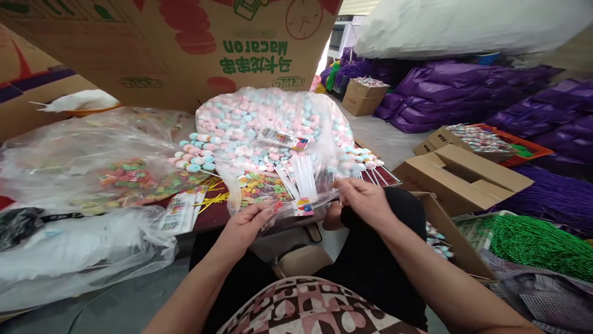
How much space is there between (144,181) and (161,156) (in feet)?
0.278

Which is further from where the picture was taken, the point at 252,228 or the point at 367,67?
the point at 367,67

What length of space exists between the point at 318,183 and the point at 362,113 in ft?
6.424

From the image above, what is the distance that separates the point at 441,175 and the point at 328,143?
2.911ft

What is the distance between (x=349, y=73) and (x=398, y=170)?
5.717ft

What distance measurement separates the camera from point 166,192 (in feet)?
1.220

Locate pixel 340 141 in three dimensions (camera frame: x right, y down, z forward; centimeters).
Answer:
(14.8, -10.6, 46.2)

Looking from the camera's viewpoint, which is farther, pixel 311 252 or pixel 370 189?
pixel 311 252

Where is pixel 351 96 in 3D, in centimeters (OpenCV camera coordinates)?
(70.9, -115.2, 179.8)

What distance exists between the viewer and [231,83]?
51.5 centimetres

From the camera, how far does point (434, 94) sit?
1308 millimetres

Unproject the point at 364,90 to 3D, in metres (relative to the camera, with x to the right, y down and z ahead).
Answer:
(0.768, -1.125, 1.601)

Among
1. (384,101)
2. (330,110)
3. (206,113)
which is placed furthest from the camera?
(384,101)

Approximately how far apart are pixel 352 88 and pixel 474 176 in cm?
161.9

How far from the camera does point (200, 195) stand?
15.14 inches

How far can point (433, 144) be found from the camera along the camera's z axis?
1199 millimetres

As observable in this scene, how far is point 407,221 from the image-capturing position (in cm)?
29.5

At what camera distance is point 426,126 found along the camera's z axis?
5.100ft

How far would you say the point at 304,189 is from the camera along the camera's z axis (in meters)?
0.386

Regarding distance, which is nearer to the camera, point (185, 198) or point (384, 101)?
point (185, 198)

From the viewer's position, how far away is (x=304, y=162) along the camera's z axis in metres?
0.414

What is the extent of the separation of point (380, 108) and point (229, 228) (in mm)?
2271

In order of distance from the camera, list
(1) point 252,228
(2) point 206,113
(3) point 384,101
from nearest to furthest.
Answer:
(1) point 252,228 → (2) point 206,113 → (3) point 384,101
